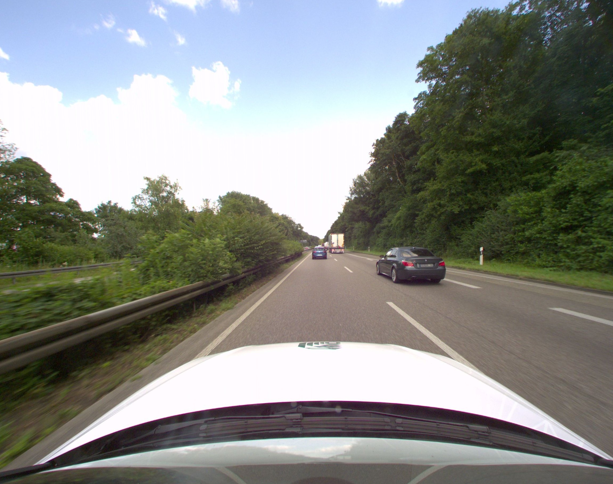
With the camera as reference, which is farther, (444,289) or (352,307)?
(444,289)

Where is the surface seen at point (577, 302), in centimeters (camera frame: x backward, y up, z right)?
(-619, -150, 678)

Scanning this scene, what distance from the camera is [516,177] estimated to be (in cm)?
1810

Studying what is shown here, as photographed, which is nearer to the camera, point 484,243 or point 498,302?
point 498,302

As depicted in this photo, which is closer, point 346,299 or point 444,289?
point 346,299

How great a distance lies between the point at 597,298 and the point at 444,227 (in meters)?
17.5

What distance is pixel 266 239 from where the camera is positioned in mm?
11001

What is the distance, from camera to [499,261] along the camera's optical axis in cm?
1550

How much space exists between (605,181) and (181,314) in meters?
15.6

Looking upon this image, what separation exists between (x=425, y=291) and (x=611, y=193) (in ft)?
27.4

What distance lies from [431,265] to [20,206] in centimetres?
4280

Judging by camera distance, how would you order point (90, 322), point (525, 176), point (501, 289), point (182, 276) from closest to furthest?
point (90, 322) < point (182, 276) < point (501, 289) < point (525, 176)

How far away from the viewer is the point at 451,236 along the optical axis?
22434 millimetres

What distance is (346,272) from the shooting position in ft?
46.7

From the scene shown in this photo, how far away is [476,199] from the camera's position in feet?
65.6

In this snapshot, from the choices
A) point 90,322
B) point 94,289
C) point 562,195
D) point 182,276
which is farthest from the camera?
point 562,195

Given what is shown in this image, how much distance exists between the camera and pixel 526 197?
44.4 ft

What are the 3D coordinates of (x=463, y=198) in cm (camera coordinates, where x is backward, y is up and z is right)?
(-1984, 335, 1234)

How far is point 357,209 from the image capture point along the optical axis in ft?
183

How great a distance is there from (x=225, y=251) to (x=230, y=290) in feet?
5.09

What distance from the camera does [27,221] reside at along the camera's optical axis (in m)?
30.1

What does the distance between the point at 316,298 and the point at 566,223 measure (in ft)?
38.3

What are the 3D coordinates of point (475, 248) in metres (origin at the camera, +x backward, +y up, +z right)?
(-17.51, -0.42, 11.79)
